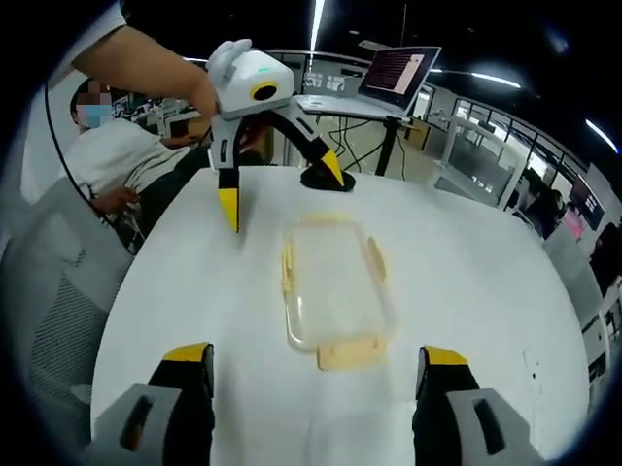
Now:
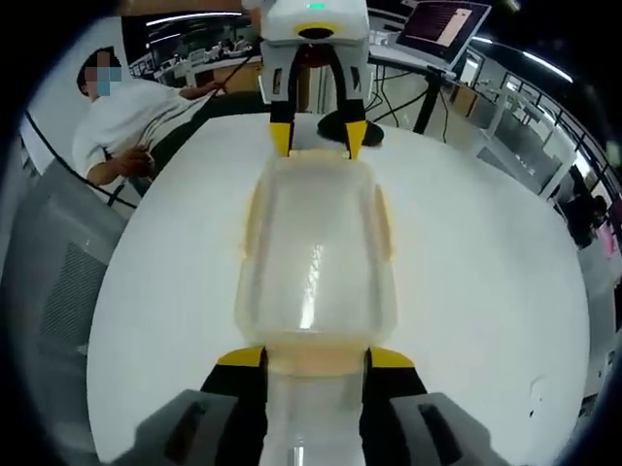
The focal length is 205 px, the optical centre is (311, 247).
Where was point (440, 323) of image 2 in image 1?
[428, 314]
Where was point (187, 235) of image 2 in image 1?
[204, 269]
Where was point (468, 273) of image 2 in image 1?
[441, 276]
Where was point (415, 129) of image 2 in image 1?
[376, 172]
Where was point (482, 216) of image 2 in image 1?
[444, 233]
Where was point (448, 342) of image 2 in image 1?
[438, 327]
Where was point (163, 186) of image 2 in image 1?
[169, 227]
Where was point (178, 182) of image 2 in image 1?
[184, 224]
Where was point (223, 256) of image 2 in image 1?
[244, 285]
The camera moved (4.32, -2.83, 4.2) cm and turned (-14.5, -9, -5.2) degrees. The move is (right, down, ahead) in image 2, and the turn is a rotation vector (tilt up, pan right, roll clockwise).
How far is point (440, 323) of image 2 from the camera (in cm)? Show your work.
Same point in image 1: (428, 314)
Lens distortion: too large to triangulate
Depth ≈ 15.0 cm
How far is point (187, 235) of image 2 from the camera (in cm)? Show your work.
Same point in image 1: (204, 269)
Lens distortion: too large to triangulate
Depth ≈ 18.9 cm
